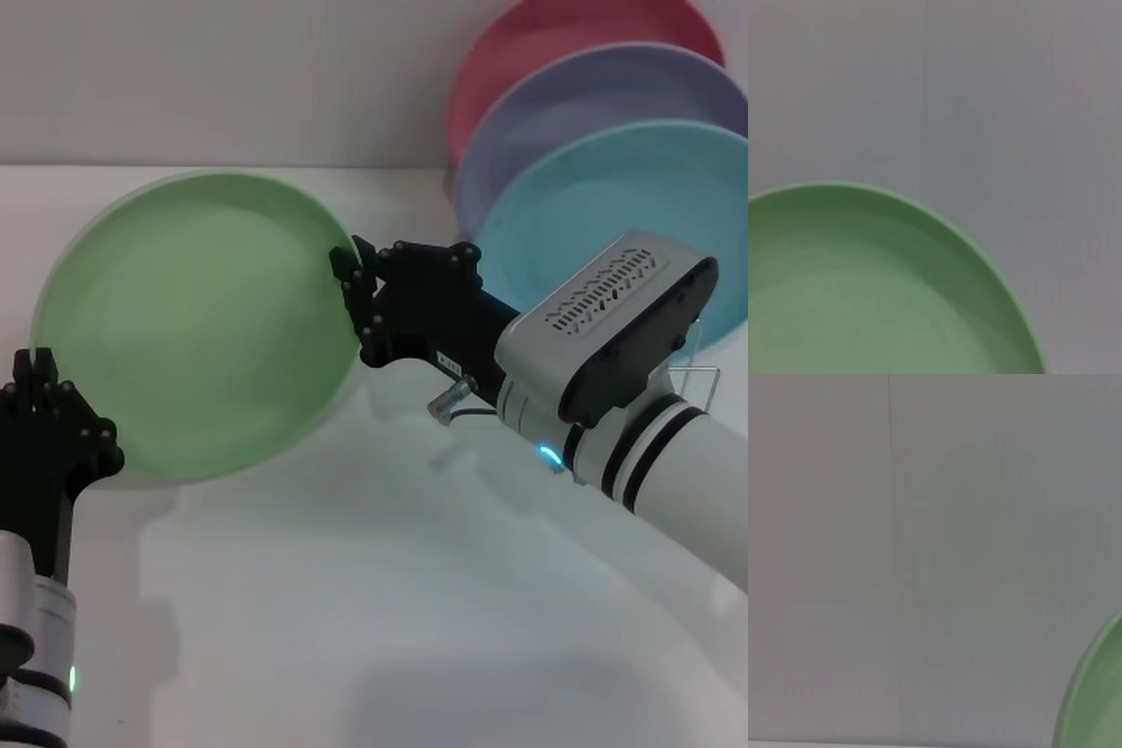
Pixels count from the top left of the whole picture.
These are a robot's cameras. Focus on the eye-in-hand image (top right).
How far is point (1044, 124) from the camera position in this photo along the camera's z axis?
0.303m

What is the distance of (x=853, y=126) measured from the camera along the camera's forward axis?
310mm

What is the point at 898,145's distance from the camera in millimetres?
309

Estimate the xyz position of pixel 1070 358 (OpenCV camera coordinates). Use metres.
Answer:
(0.086, 0.110, 0.306)

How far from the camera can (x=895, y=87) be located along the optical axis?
0.308m

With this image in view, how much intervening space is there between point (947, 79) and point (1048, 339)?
0.592 feet

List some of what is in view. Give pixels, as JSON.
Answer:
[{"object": "plate", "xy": [844, 297]}]

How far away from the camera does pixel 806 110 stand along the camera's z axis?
312 mm

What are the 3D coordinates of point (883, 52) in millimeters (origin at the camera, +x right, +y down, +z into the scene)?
(-33, -88, 308)

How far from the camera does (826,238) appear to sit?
0.271 meters

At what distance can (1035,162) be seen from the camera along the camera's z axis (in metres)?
0.304

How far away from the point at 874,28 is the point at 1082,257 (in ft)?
0.654

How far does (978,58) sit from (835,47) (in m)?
0.093

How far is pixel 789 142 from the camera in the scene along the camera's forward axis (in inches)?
12.34

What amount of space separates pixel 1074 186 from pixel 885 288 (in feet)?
0.444
